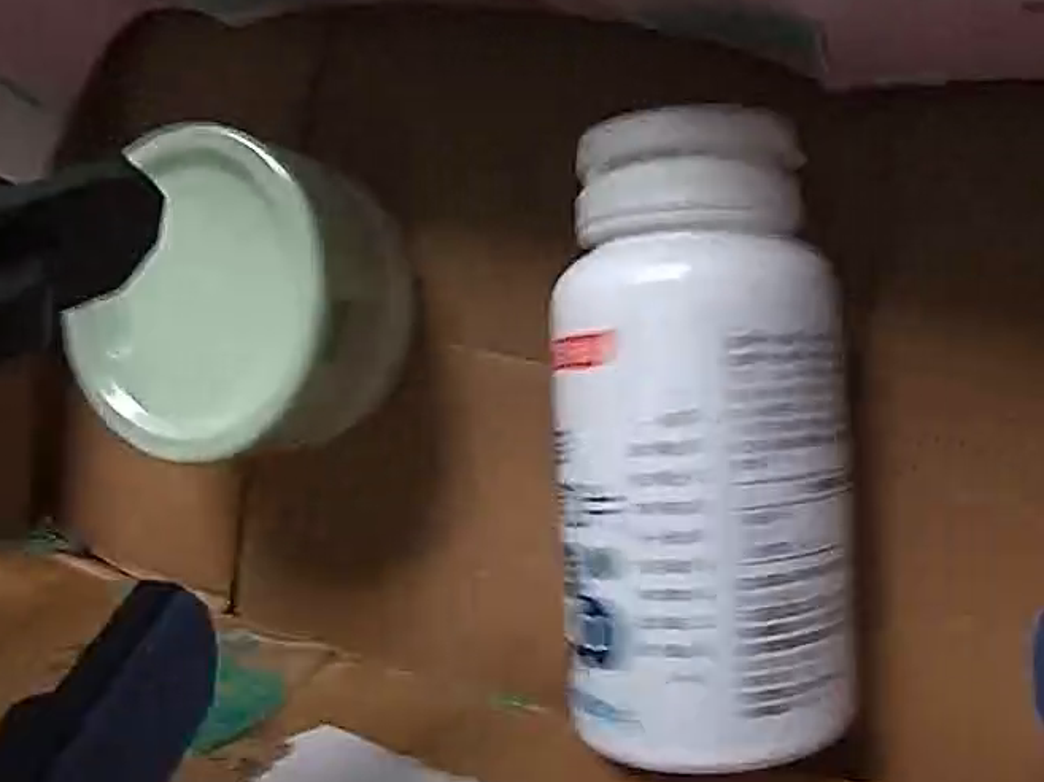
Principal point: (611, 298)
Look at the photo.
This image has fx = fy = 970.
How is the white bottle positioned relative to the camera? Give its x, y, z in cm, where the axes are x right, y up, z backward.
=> 1.3, -0.2, -14.7
